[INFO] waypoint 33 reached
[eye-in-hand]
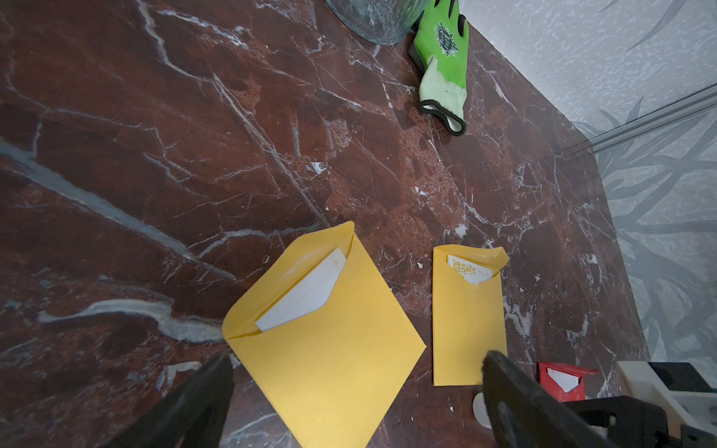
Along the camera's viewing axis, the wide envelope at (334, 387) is 16 cm out.
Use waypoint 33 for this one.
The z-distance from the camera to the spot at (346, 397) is 17 cm.
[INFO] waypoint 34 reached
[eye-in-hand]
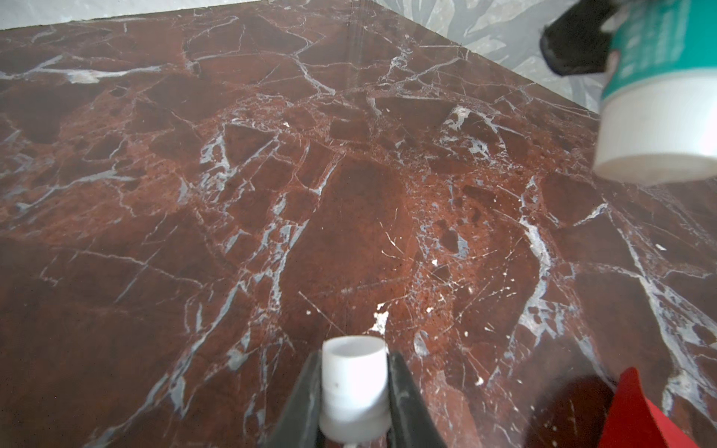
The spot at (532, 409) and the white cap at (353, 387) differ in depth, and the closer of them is the white cap at (353, 387).
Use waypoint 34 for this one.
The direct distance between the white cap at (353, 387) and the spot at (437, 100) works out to 29 cm.
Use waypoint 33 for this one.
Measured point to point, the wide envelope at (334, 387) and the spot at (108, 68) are 22 cm apart.
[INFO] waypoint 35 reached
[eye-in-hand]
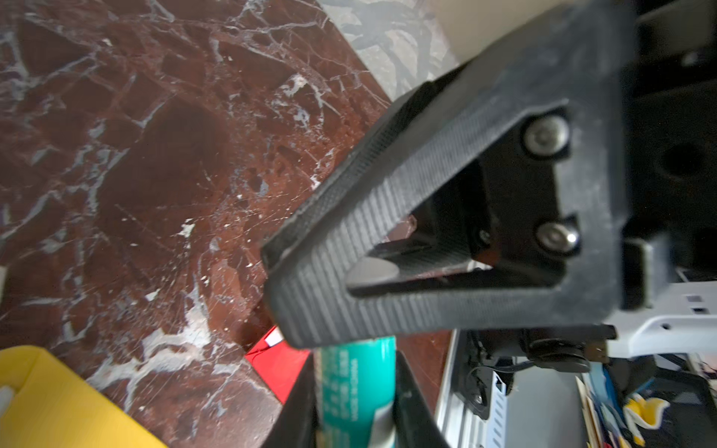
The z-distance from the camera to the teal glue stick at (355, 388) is 6 cm.
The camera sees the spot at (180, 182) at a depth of 21 cm.
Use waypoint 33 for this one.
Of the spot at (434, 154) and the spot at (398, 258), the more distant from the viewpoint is the spot at (434, 154).
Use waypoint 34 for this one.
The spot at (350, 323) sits 13 cm from the camera.
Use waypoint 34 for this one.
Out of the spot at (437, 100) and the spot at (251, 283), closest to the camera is the spot at (251, 283).
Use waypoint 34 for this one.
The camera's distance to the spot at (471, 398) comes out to 12 cm.
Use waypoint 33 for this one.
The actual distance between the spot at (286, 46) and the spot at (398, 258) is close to 20 cm.
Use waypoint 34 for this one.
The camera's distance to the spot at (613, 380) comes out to 13 cm.
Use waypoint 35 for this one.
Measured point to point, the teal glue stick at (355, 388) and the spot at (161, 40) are 33 cm apart.
